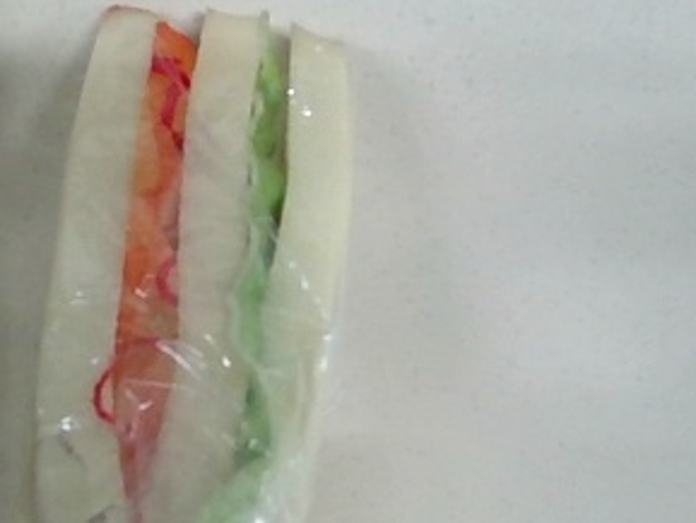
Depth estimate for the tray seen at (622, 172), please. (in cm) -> 21 cm
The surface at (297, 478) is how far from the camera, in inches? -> 5 in
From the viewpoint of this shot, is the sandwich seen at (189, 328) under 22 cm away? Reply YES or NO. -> YES
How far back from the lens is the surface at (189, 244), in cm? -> 14 cm
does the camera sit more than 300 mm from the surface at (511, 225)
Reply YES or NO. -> NO
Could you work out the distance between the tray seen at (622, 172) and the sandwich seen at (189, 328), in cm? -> 12 cm
